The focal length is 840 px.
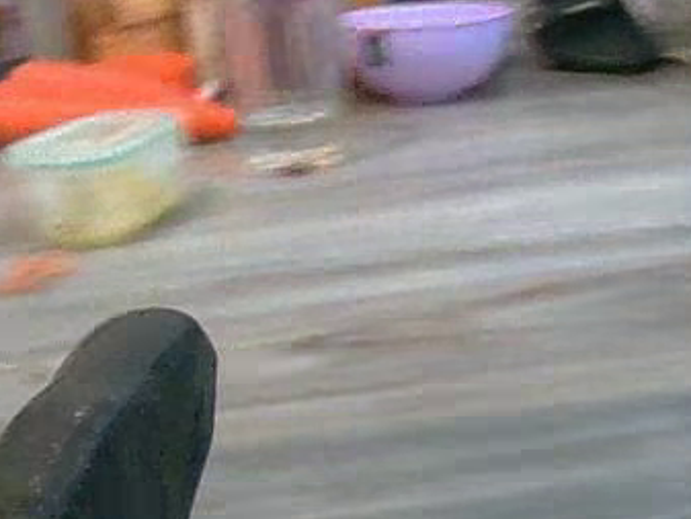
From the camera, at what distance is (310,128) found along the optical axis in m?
0.483

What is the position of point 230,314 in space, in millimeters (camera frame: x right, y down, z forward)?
(-42, 21, 314)

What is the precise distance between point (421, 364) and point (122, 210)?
0.623 ft

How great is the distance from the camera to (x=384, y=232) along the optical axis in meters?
0.381

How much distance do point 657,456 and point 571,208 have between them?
7.76 inches

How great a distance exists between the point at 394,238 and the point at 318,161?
13.2 centimetres

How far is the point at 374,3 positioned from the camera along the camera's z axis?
725mm

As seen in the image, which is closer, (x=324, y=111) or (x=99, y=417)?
(x=99, y=417)

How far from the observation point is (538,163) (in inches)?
18.11

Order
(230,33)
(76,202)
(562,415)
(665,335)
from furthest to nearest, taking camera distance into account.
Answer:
(230,33)
(76,202)
(665,335)
(562,415)

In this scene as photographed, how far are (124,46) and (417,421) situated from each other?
1.860 feet

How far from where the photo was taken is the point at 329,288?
32.9cm

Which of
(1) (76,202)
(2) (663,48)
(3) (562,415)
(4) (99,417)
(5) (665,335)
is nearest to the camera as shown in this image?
(4) (99,417)

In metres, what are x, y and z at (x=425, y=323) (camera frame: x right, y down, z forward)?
(0.028, 0.022, 0.292)

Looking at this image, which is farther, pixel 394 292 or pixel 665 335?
pixel 394 292

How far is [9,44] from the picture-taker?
0.713m

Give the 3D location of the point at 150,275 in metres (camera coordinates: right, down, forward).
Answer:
(-0.080, 0.007, 0.360)

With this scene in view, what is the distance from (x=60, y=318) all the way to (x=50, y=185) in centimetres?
8.2

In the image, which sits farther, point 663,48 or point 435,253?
point 663,48

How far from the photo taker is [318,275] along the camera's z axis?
34.2 cm

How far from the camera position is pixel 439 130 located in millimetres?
550

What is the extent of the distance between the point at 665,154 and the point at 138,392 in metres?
0.430

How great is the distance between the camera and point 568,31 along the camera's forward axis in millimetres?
696
